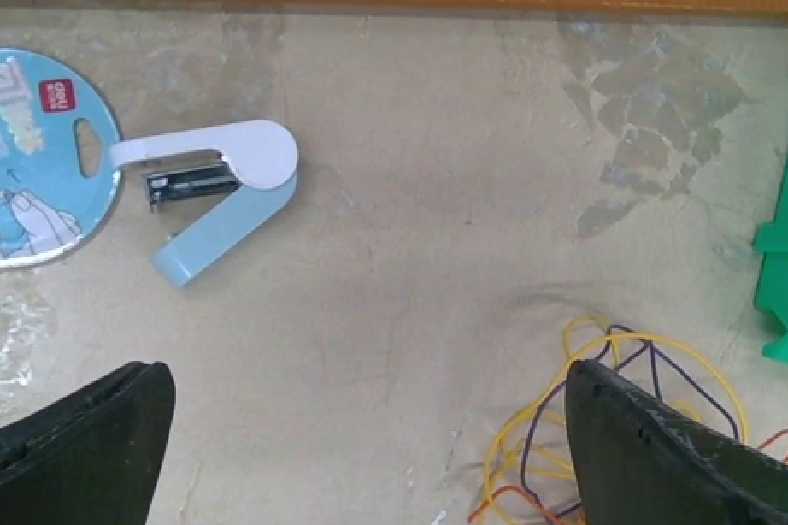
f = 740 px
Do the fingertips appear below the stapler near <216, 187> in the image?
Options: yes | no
yes
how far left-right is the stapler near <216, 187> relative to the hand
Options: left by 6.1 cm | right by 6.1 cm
left by 6.1 cm
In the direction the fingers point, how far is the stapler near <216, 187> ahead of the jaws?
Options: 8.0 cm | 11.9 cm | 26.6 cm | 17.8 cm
11.9 cm
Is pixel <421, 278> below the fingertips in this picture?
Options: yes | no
no
